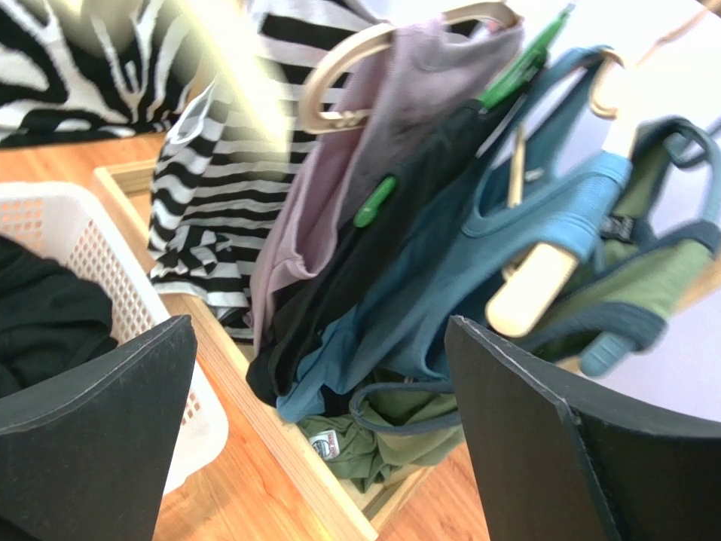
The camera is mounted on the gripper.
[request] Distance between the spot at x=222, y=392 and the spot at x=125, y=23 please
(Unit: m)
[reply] 0.532 m
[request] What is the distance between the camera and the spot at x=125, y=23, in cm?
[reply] 65.8 cm
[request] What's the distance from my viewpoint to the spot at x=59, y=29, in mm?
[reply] 594 mm
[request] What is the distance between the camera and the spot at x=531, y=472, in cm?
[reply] 9.3 cm
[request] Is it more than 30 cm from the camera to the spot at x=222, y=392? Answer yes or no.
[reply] yes
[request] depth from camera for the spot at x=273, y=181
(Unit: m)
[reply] 0.573 m
